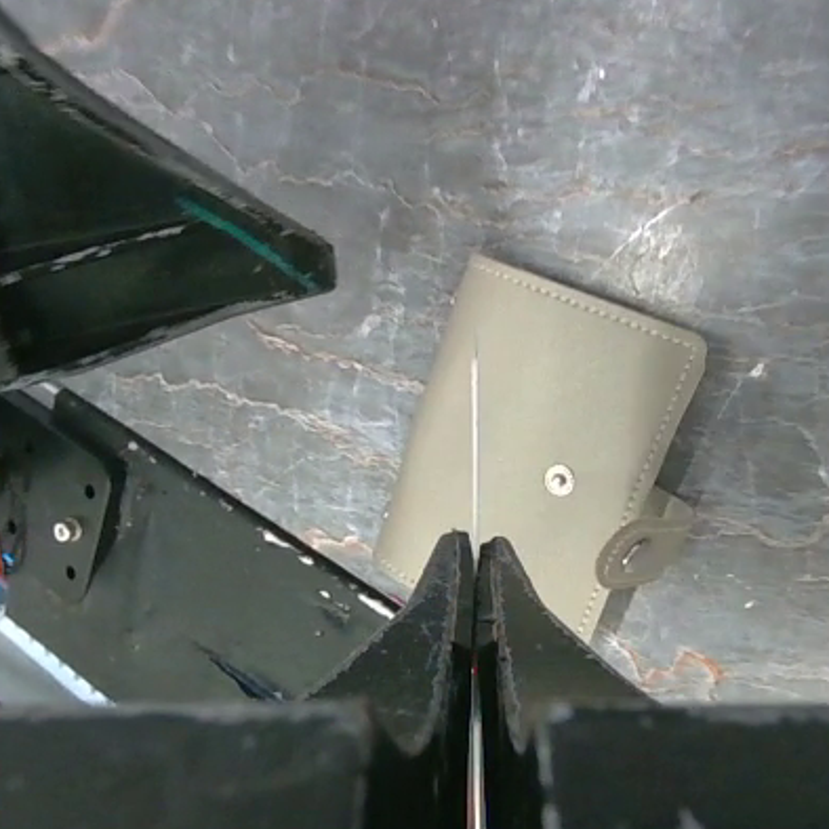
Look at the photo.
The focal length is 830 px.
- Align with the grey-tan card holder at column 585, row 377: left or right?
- Going by the photo, right.
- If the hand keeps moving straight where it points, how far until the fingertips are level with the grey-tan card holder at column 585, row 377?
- 8 cm along the approach axis.
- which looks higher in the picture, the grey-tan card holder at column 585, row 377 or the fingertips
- In the picture, the grey-tan card holder at column 585, row 377 appears higher than the fingertips.
